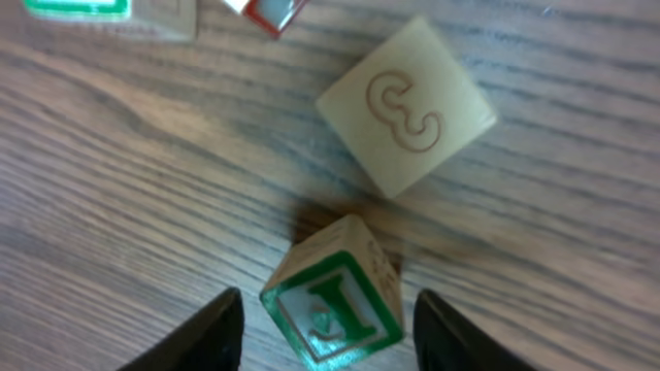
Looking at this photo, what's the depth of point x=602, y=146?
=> 96 mm
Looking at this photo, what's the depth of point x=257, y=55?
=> 106 mm
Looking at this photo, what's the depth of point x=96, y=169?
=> 124 mm
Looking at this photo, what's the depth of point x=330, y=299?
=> 86 mm
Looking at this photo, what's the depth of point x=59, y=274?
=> 138 mm
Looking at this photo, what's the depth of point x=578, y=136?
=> 97 mm
